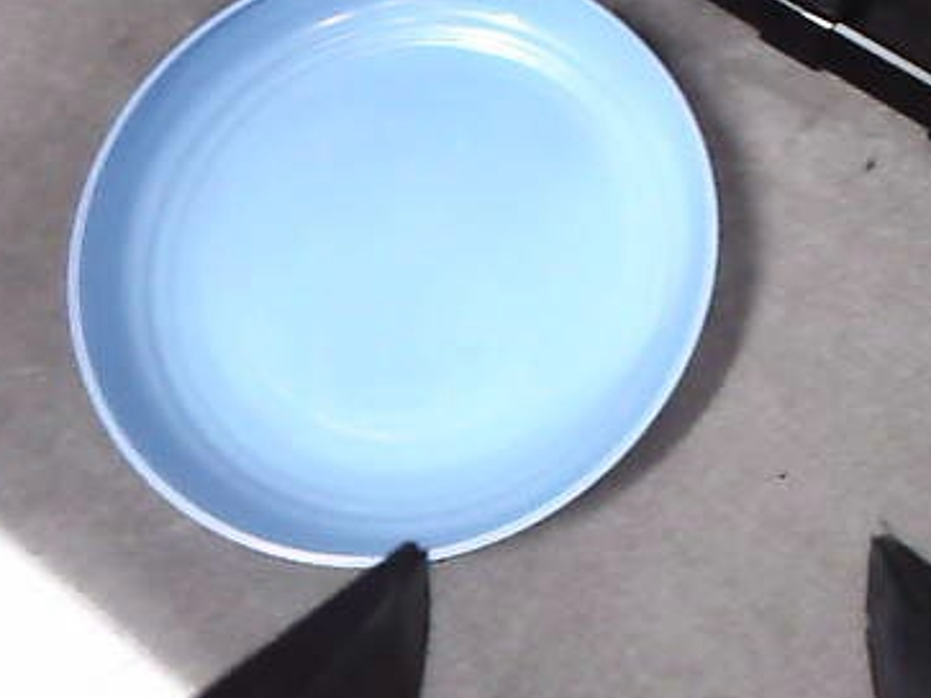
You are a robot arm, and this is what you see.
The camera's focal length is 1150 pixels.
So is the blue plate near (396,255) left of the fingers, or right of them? left
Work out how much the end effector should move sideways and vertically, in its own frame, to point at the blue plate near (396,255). 8.0 cm to the left, 4.9 cm down.
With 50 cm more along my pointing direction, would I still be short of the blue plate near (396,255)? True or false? False.
